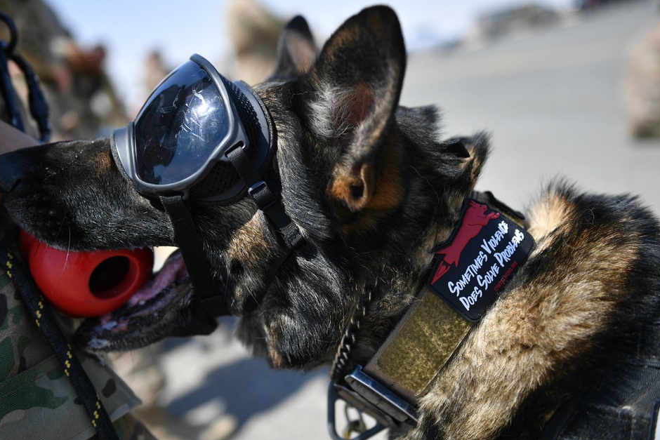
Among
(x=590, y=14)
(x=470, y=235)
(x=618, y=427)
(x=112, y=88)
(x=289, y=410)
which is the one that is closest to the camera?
(x=618, y=427)

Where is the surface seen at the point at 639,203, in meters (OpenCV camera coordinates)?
(1.14, -0.06, 1.84)

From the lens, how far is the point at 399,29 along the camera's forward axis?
4.42 feet

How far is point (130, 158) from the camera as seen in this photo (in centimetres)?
168

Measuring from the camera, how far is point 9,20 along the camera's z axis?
6.53 ft

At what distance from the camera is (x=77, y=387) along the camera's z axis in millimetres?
1445

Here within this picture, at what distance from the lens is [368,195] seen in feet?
5.06

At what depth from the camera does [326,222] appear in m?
1.62

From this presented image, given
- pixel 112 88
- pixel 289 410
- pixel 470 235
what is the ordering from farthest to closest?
pixel 112 88 → pixel 289 410 → pixel 470 235

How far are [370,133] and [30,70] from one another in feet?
5.52

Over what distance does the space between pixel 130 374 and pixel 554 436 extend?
3566 mm

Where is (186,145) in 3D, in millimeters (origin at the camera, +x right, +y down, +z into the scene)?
(-473, -245, 1625)

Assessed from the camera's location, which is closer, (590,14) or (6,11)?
(6,11)

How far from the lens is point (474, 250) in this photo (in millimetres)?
1592

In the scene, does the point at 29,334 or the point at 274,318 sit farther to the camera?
the point at 274,318

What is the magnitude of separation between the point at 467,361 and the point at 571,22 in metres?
35.5

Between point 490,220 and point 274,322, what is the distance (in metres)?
0.84

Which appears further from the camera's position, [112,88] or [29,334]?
[112,88]

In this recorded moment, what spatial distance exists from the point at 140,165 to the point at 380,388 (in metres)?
1.08

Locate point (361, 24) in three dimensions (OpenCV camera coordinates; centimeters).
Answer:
(9, -55, 139)

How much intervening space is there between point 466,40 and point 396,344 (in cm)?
3725

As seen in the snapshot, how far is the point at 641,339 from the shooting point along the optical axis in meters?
1.49

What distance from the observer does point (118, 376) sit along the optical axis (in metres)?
1.75
